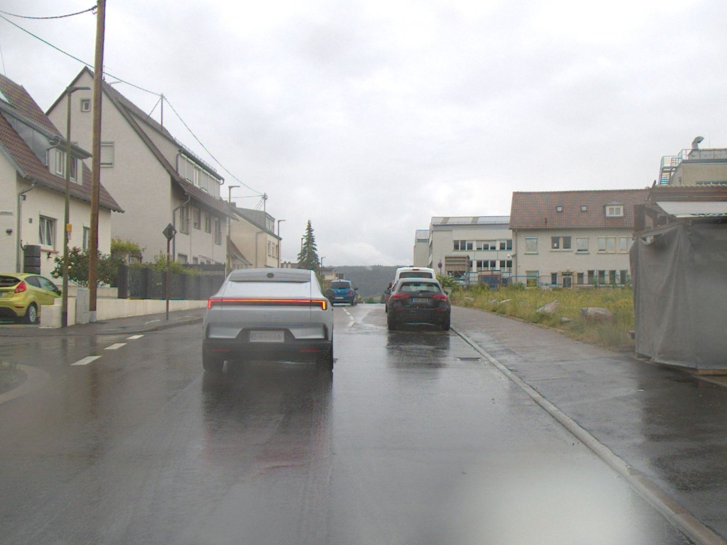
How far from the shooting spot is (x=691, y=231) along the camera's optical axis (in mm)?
10801

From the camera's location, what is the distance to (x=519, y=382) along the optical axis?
11.5 metres

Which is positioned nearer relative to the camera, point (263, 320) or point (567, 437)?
point (567, 437)

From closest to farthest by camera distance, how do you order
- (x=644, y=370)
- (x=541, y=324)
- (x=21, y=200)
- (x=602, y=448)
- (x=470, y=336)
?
(x=602, y=448) < (x=644, y=370) < (x=470, y=336) < (x=541, y=324) < (x=21, y=200)

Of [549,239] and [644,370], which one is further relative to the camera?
[549,239]

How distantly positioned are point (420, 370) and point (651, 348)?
10331 millimetres

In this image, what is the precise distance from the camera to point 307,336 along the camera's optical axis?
11362mm

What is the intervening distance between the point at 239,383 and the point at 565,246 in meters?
69.3

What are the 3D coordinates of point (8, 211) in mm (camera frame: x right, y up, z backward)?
(-12188, 1997, -28173)

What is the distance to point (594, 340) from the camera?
16336 mm

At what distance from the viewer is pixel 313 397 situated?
37.2ft

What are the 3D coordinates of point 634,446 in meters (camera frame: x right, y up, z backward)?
(2.39, -1.46, -6.93)

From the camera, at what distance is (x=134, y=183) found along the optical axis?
4628cm

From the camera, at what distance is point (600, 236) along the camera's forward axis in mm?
76319

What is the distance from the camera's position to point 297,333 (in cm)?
1133

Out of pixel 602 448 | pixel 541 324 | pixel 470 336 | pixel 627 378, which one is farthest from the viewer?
pixel 541 324

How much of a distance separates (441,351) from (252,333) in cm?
1177

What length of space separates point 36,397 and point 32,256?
20.2m

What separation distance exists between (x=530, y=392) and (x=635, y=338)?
221 inches

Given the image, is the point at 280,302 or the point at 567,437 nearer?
the point at 567,437

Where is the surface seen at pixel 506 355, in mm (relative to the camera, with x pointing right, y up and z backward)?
(2678, -1482, -14836)

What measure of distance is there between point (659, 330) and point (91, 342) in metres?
16.8

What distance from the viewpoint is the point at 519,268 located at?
3075 inches
